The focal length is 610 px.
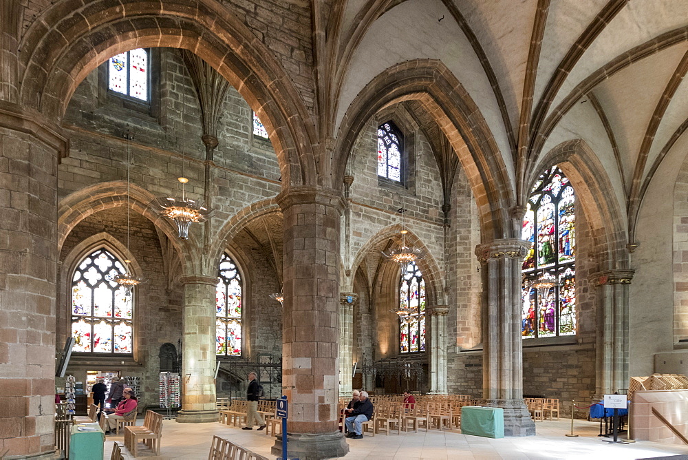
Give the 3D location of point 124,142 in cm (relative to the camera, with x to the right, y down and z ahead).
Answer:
(-566, -224, 1572)

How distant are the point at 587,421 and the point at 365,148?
37.0ft

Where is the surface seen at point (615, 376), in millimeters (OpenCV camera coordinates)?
(7258, 3910, 16312)

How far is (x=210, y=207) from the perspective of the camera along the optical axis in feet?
54.7

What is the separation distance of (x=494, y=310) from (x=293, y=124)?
247 inches

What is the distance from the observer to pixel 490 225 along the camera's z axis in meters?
14.0

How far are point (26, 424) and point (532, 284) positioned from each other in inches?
586

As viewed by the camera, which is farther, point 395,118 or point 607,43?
point 395,118

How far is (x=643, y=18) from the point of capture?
1316cm

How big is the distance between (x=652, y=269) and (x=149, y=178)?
13.8m

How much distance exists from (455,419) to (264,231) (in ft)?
41.0

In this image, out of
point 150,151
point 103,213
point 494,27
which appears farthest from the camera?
point 103,213

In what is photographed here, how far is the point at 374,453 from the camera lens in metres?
9.68

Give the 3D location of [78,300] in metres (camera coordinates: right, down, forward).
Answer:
(-8.91, 2.36, 20.44)

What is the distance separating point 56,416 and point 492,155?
33.2 ft

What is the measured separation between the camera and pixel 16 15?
7.36 m

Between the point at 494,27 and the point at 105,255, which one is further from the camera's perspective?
the point at 105,255

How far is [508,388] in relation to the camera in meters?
13.0

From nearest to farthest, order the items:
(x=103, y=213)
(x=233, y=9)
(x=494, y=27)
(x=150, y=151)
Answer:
(x=233, y=9) < (x=494, y=27) < (x=150, y=151) < (x=103, y=213)

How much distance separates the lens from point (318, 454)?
934cm

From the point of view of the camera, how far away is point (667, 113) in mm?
15914

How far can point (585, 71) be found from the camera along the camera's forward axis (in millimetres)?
14078
